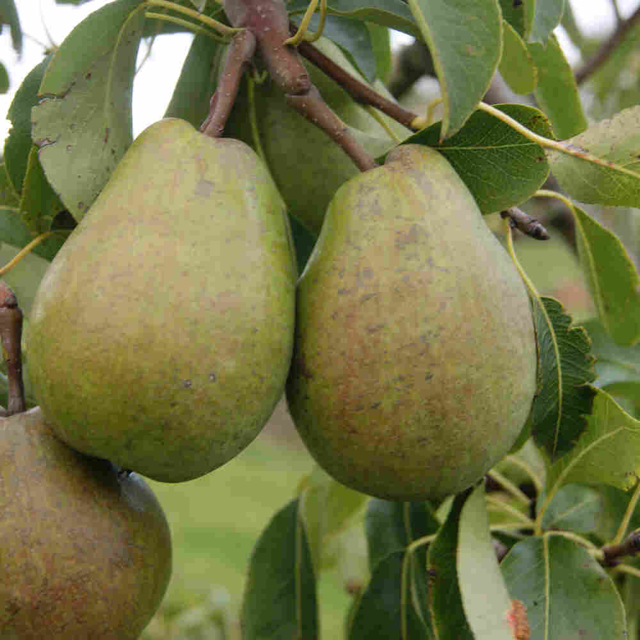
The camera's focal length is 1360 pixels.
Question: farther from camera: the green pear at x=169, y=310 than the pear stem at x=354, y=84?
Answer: No

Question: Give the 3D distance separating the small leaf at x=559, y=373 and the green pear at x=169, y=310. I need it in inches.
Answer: 4.8

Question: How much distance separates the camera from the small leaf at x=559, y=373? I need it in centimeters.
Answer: 39.3

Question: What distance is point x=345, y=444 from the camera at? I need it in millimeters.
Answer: 352

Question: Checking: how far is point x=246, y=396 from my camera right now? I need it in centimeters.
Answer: 34.3

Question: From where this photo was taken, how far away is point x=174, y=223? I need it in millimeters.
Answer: 345

